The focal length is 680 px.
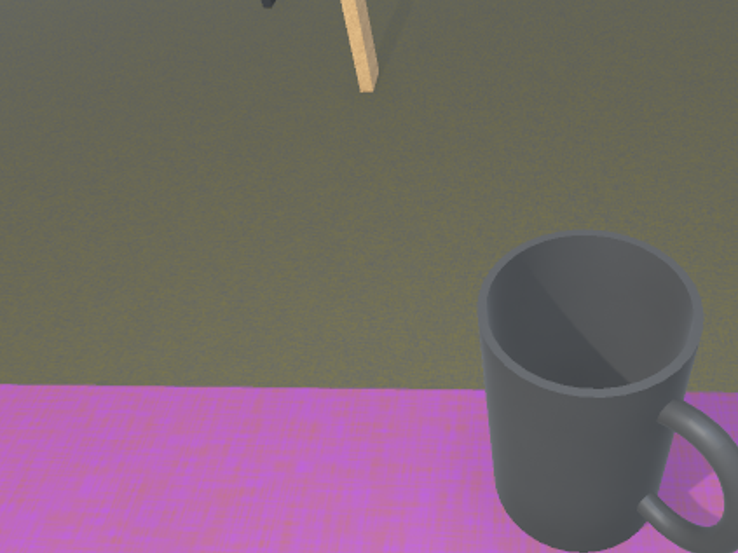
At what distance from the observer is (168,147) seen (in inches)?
86.38

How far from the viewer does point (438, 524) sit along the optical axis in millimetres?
288

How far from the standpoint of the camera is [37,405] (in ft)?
1.242

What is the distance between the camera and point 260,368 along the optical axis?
4.928 ft

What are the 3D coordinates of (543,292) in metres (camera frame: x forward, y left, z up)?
(0.254, -0.067, -0.006)

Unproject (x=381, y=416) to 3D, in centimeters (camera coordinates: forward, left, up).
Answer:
(33.2, -0.6, -6.8)

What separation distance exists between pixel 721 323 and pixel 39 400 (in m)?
1.330

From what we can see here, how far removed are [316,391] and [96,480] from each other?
11.1 cm

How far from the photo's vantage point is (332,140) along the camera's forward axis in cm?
206.8

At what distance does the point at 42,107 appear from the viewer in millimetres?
2516

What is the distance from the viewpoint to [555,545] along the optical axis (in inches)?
10.56

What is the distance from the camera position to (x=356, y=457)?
0.319 m
